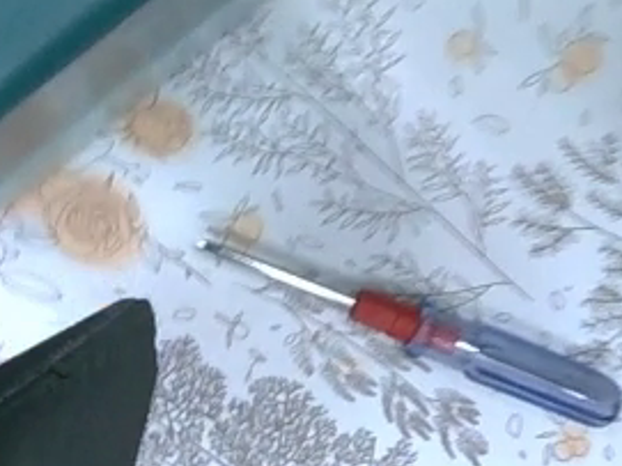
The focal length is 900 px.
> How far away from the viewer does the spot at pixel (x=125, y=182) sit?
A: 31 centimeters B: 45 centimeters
A: 31 centimeters
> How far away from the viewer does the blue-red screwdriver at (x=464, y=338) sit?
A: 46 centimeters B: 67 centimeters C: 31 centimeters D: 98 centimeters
C: 31 centimeters
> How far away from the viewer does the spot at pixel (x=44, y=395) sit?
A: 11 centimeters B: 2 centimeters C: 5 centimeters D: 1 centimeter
A: 11 centimeters
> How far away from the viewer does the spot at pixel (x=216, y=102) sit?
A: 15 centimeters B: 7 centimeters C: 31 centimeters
C: 31 centimeters
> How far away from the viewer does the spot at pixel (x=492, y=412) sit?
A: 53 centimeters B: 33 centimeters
B: 33 centimeters
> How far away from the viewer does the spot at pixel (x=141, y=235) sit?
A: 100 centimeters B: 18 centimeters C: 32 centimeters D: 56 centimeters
C: 32 centimeters
